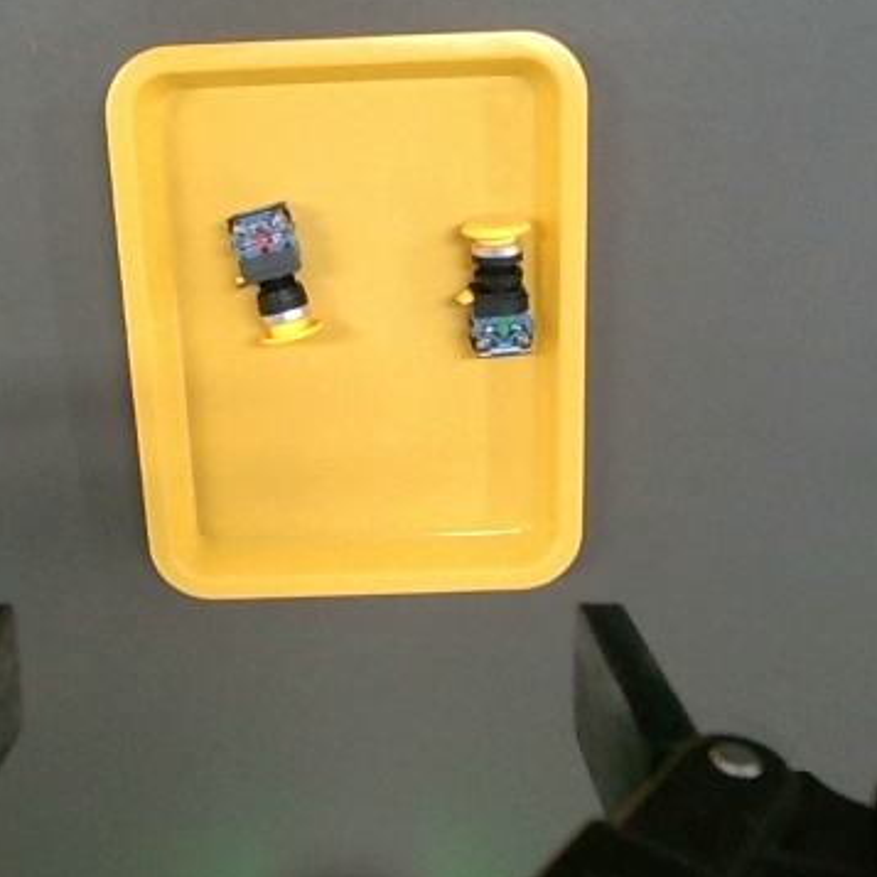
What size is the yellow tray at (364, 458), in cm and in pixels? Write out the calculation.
Real size: about 33.2 cm
Edges: (344, 41), (365, 593)
Size in pixels = sqrt((365 - 344)^2 + (593 - 41)^2) = 552 px
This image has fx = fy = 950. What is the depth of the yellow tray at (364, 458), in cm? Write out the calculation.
Distance from the camera = focal length * real size / size in pixels = 950 * 33.2 / 552 = 57.1 cm
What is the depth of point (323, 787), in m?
0.653
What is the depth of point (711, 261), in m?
0.565
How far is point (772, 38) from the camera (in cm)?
53.5
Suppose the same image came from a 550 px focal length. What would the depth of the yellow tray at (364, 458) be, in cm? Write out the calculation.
Distance from the camera = focal length * real size / size in pixels = 550 * 33.2 / 552 = 33.1 cm
